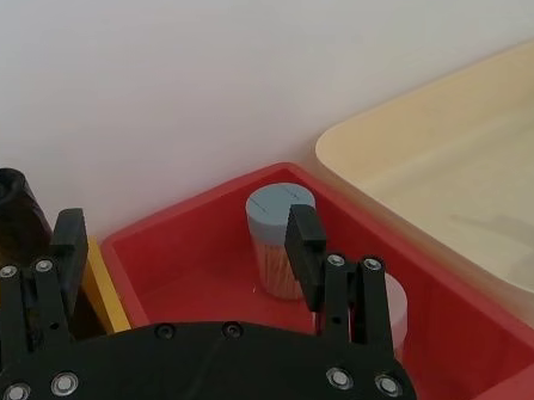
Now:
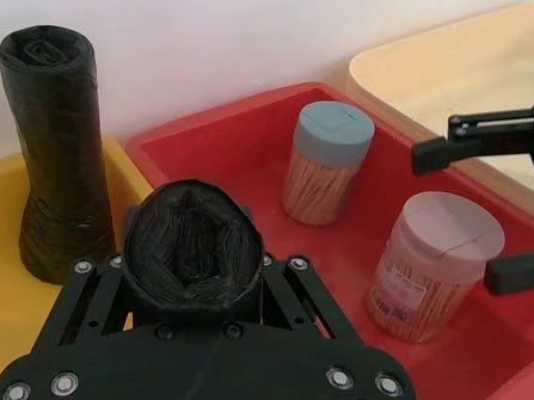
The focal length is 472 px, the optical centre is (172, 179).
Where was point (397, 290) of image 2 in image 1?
hidden
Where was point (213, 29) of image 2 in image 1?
[165, 136]
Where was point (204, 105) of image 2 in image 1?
[178, 198]
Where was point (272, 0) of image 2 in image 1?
[220, 101]
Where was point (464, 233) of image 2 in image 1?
hidden
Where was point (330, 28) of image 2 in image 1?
[294, 110]
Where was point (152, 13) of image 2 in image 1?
[102, 137]
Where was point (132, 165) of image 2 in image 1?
[102, 261]
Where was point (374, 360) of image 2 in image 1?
on the gripper
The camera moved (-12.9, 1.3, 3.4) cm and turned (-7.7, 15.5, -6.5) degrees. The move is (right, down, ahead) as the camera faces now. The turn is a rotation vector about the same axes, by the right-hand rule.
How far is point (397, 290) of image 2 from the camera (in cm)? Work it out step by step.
In image 1: hidden, so can't triangulate
Estimated depth ≈ 26.5 cm
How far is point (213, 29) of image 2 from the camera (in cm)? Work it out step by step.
In image 1: (165, 136)
Lens distortion: small
Without the rotation = (165, 136) rotated by (7.7, -15.5, 6.5) degrees = (41, 59)
Disparity in x = 41 - 213 = -172 px
Pixels from centre = 41 - 172 = -131 px
Depth = (focal length * move right - pixels from centre * move ahead) / disparity = (472 * (-12.9) - (-131) * 3.4) / (-172) = (-6088.8 - (-445.4)) / (-172) = -5643.4 / (-172) = 32.8 cm
